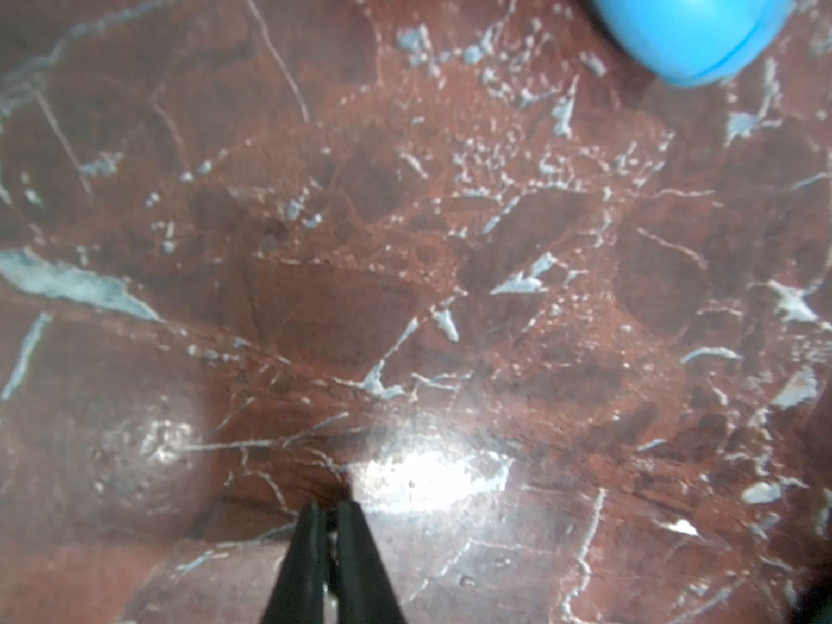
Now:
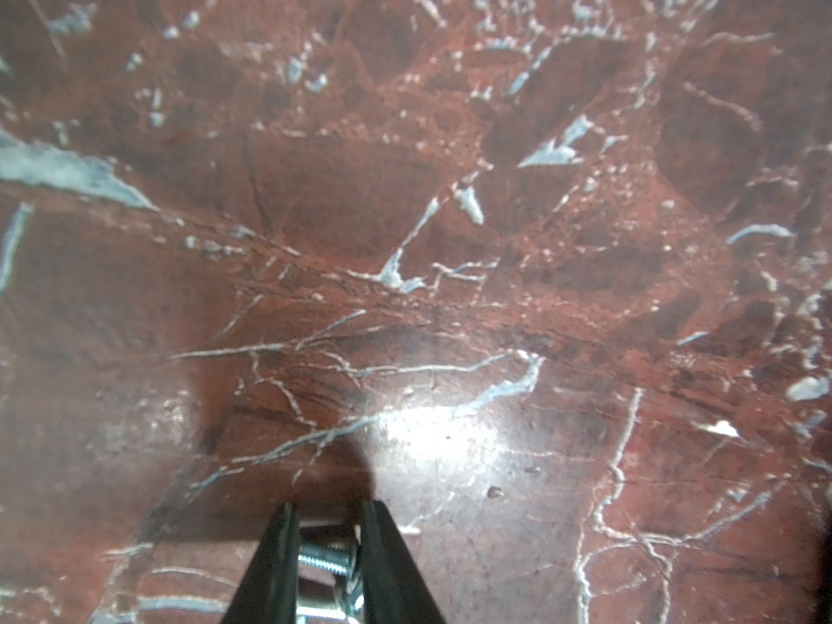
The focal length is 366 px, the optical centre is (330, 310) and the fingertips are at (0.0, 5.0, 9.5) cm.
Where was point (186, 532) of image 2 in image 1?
[170, 612]
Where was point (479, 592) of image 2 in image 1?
out of view
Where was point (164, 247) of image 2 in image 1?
[168, 353]
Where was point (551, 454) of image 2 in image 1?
[520, 547]
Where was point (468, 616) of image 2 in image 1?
out of view
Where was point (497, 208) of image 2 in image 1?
[471, 328]
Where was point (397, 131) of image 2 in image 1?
[382, 262]
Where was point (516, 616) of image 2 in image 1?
out of view
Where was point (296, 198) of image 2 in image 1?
[290, 315]
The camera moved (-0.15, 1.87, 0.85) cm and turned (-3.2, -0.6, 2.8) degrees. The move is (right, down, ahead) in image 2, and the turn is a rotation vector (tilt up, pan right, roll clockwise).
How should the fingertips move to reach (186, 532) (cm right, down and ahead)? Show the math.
In image 1: (170, 612)
Lens distortion: small, but non-square pixels can throw off triangulation
Estimated depth ≈ 9.4 cm
Right of the camera ≈ -3.7 cm
Down from the camera ≈ 5.4 cm
From the fingertips = (right, down, depth) − fingertips = (-3.7, 5.4, 9.4) − (0.0, 5.0, 9.5) = (-3.7, 0.4, -0.1) cm
Is that point where the fingertips would close? maybe
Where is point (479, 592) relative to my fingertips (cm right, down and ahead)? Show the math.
In image 1: out of view, so can't triangulate
Estimated depth ≈ 11.1 cm
Right of the camera ≈ 4.5 cm
Down from the camera ≈ 8.0 cm
From the fingertips = (right, down, depth) − fingertips = (4.5, 8.0, 11.1) − (0.0, 5.0, 9.5) = (4.5, 3.0, 1.6) cm
Is that point where the fingertips would close? no
